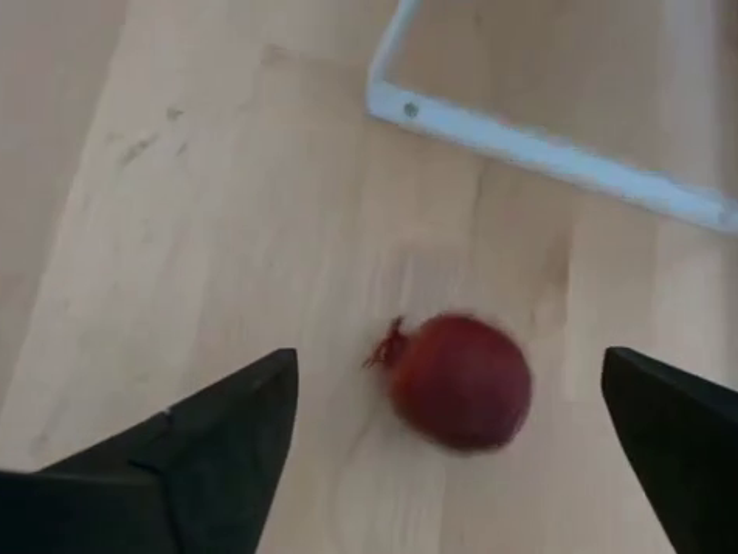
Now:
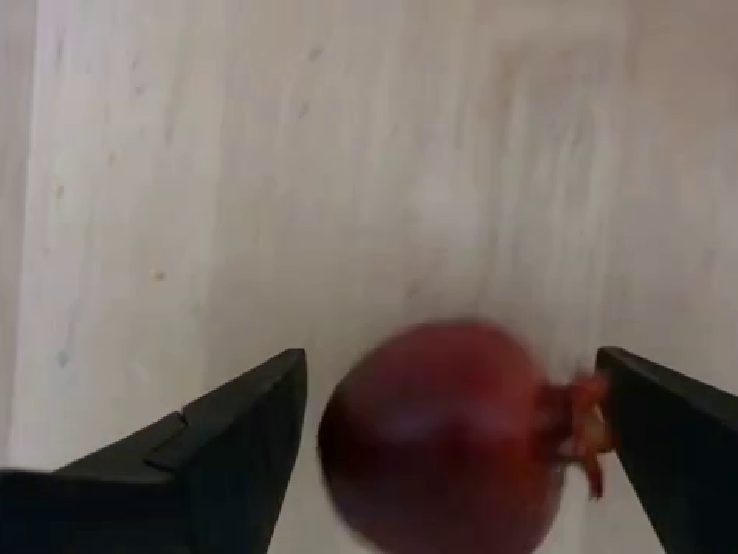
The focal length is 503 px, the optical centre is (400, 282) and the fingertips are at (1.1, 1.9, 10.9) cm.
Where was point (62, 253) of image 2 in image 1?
[58, 352]
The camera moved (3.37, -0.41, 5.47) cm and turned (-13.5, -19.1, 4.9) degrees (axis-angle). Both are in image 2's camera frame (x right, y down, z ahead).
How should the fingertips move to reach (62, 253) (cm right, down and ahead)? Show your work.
In image 1: (58, 352)
Lens distortion: small
Without the rotation = (58, 352) rotated by (13.5, 19.1, -4.9) degrees = (267, 249)
Shift in x = 267 - 62 = 205 px
Pixels from centre = 267 - 400 = -133 px
Depth = (focal length * move right - pixels from centre * move ahead) / shift = (503 * 3.37 - (-133) * 5.47) / 205 = (1695.11 - (-727.51)) / 205 = 2422.62 / 205 = 11.8 cm
Right of the camera = (x - centre x) * depth / focal length = (62 - 400) * 11.8 / 503 = -7.9 cm
Down from the camera = (y - centre y) * depth / focal length = (253 - 282) * 11.8 / 503 = -0.7 cm
From the fingertips = (right, down, depth) - fingertips = (-7.9, -0.7, 11.8) - (1.1, 1.9, 10.9) = (-9.0, -2.6, 0.9) cm
Between the fingers? no
